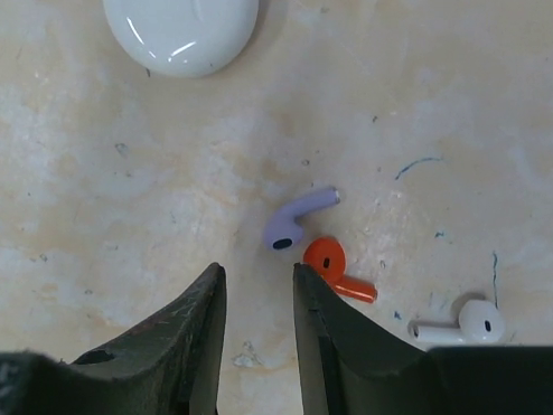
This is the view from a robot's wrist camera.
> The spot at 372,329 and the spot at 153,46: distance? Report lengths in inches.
4.2
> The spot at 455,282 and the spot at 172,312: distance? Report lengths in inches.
4.5
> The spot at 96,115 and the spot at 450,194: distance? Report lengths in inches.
5.2
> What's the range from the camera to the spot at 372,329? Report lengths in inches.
3.5
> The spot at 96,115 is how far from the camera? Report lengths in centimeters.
16.0
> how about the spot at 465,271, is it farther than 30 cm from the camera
no
